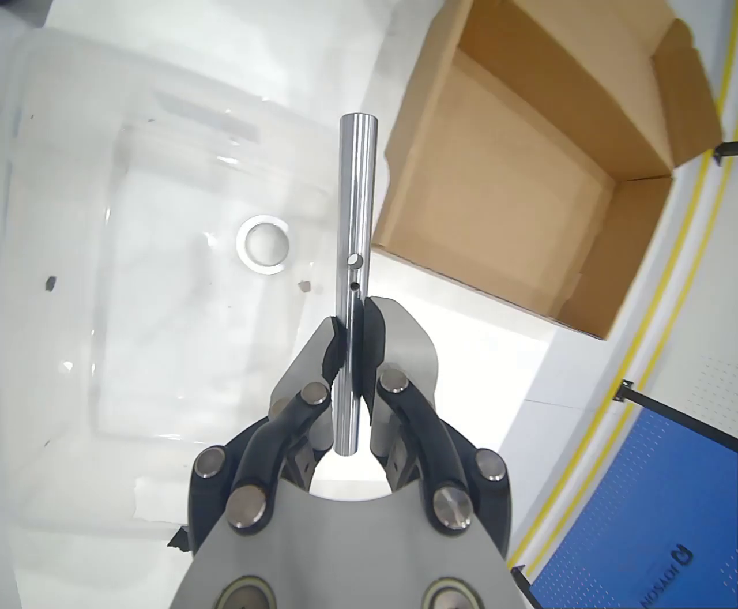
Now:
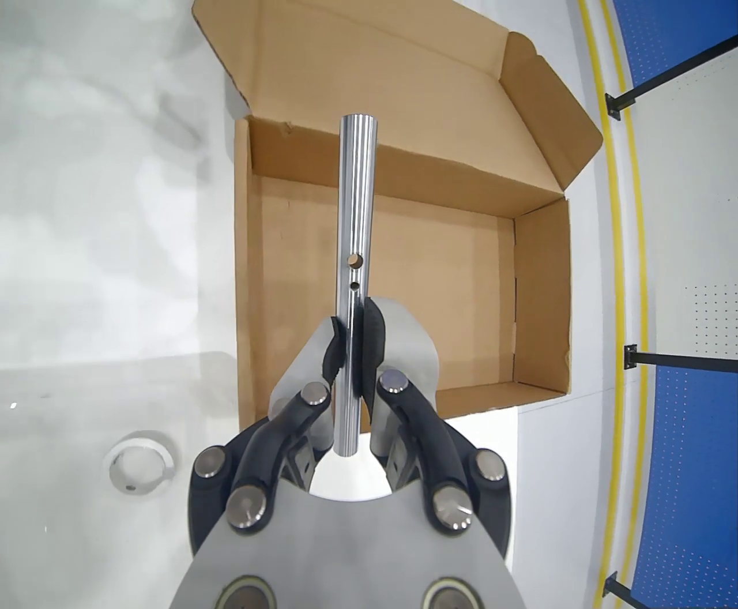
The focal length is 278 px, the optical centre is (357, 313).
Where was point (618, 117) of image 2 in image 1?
[719, 163]
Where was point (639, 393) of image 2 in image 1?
[614, 426]
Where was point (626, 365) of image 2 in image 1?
[615, 397]
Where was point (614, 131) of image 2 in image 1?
[709, 175]
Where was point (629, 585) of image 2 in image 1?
[531, 581]
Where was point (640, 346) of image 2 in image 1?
[636, 386]
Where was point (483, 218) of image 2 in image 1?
[592, 170]
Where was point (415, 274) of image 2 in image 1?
[521, 189]
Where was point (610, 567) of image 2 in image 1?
[523, 560]
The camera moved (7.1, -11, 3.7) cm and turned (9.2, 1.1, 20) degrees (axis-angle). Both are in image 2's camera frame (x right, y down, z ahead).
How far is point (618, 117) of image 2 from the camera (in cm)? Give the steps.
Same point in image 1: (719, 163)
Lens distortion: too large to triangulate
Depth by eye ≈ 137.4 cm
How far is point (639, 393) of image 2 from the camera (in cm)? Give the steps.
Same point in image 1: (614, 426)
Lens distortion: too large to triangulate
Depth by eye ≈ 151.3 cm
